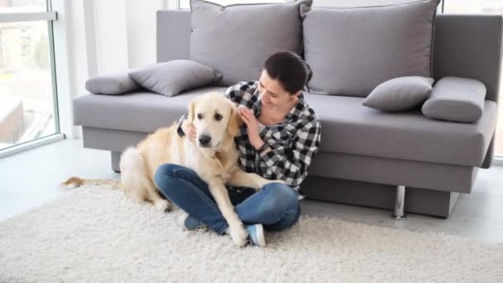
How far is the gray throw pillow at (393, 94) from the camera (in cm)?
274.8
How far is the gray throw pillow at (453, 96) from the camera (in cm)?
260.0
